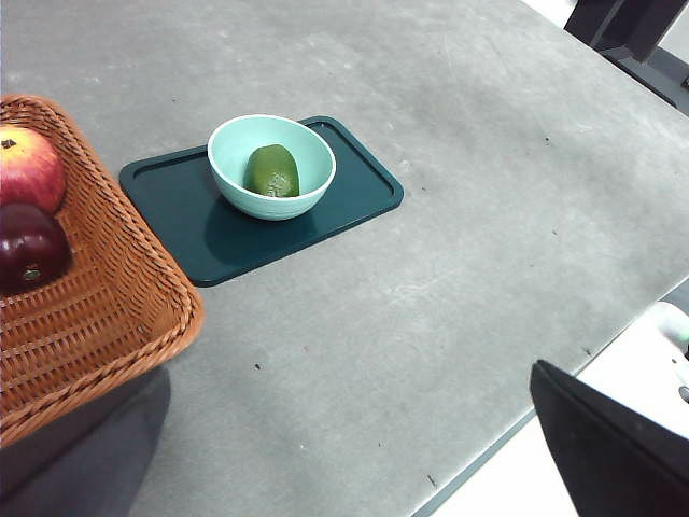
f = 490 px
Prompt: If the camera rolled a full turn around its lens axis, which side of the image would the basket at (97, 312) be on, right or left?
Response: left

Prompt: A card covers exactly one half of the image, right or left. Which half must it be if the part of the bowl at (231, 139) is hidden?
Response: left

